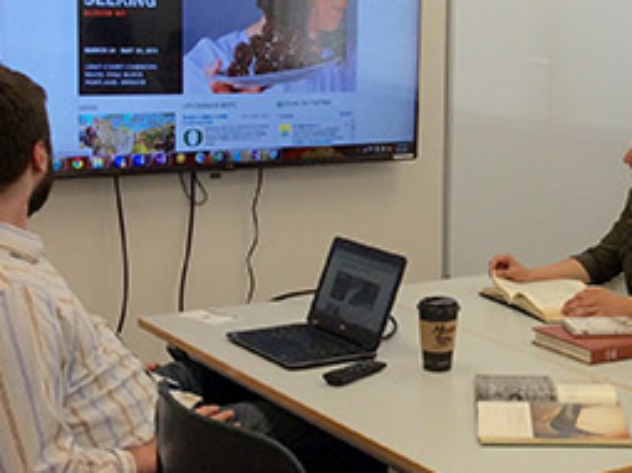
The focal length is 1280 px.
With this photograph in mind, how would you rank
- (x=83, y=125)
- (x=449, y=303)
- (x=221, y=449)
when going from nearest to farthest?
(x=221, y=449) → (x=449, y=303) → (x=83, y=125)

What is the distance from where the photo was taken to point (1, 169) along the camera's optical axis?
2.31m

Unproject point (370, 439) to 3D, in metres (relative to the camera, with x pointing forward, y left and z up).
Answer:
(2.20, -0.09, -0.35)

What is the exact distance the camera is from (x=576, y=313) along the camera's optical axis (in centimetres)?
296

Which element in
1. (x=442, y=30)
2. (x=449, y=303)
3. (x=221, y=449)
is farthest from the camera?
(x=442, y=30)

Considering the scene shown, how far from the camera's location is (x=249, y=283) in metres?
4.41

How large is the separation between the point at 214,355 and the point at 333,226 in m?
1.83

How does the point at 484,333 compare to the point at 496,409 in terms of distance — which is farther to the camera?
the point at 484,333

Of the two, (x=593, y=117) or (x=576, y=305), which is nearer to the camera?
(x=576, y=305)

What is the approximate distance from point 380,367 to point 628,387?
497 millimetres

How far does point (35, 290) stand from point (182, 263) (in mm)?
2022

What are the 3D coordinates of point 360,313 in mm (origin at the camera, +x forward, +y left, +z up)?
(2809, -98, -167)

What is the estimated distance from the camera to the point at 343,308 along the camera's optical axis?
287 centimetres

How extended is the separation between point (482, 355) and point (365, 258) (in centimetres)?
34

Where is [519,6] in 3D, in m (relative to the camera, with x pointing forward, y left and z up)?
(4.82, -0.77, 0.88)

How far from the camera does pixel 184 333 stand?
295cm

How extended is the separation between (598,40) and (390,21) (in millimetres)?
1071

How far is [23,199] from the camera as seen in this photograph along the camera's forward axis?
2.38m

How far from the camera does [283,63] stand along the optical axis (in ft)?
13.9

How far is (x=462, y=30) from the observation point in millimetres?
4680

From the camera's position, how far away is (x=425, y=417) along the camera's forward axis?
2.32m

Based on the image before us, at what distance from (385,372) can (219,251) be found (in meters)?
1.81

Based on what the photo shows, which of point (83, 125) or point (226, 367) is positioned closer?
point (226, 367)
